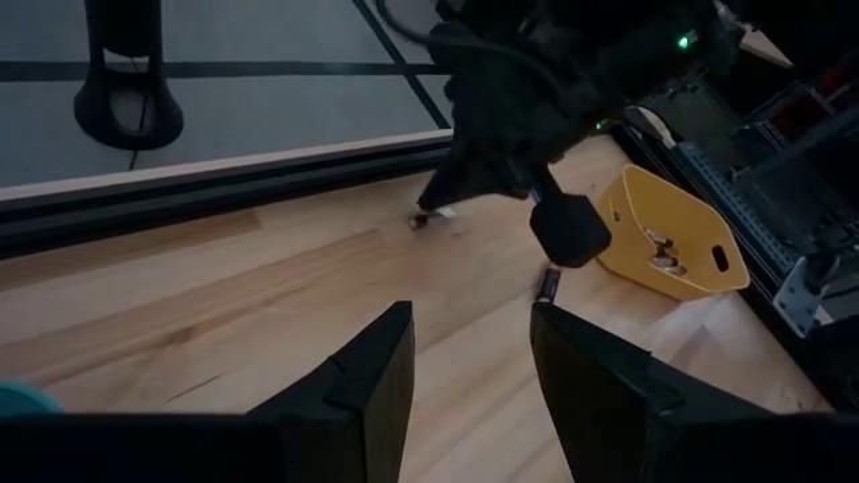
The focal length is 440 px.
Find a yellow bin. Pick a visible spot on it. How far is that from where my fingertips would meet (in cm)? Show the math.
Where the fingertips would meet: at (472, 321), depth ≈ 11.0 cm
Yellow bin: at (673, 252), depth ≈ 47.7 cm
Forward = object depth - fingertip depth = 47.7 - 11.0 = 36.7 cm
Right of the fingertips ≈ 25.6 cm
Down from the fingertips ≈ -1.1 cm
Distance = sqrt(forward^2 + right^2 + down^2) = sqrt(36.7^2 + 25.6^2 + (-1.1)^2) = 44.8 cm
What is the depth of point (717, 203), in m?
0.591
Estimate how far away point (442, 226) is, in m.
0.349
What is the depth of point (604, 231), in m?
0.271
